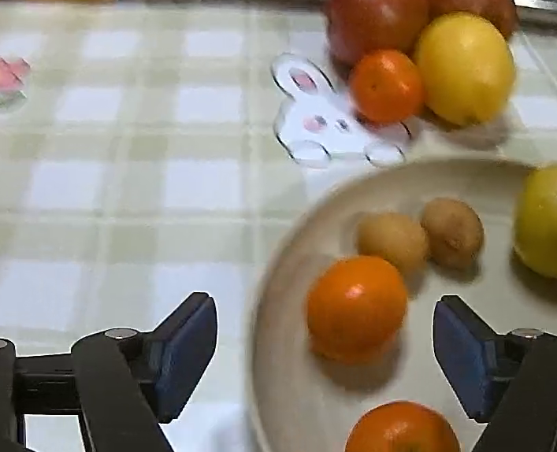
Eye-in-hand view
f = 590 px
camera depth of the point at column 486, row 283:
22.9 centimetres.
depth of the point at column 276, row 420:
17.9 centimetres.
spatial distance the point at column 276, row 420 to the point at column 411, row 64:
19.1 centimetres.
measured depth of the point at column 473, row 402:
10.4 centimetres.
estimated depth of the point at column 150, row 232:
24.7 centimetres.
the point at column 291, row 183 distance from viewpoint:
27.1 centimetres.
